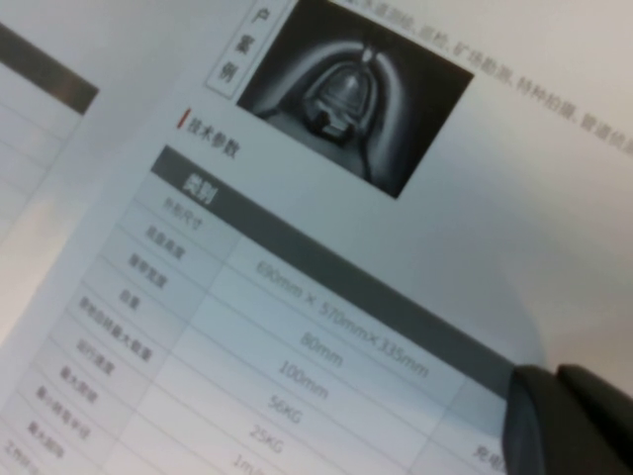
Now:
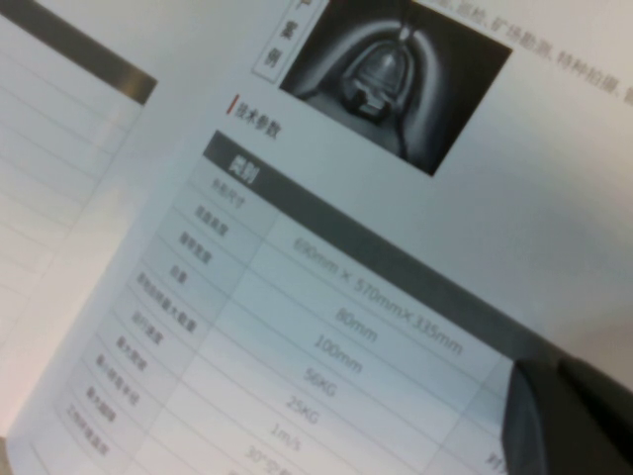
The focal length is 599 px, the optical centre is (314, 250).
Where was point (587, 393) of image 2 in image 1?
on the gripper
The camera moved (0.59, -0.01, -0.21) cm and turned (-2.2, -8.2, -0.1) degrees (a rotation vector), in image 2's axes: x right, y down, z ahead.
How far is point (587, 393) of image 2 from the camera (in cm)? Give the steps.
Match in image 1: it moves with the camera, so can't triangulate
Depth ≈ 10.2 cm
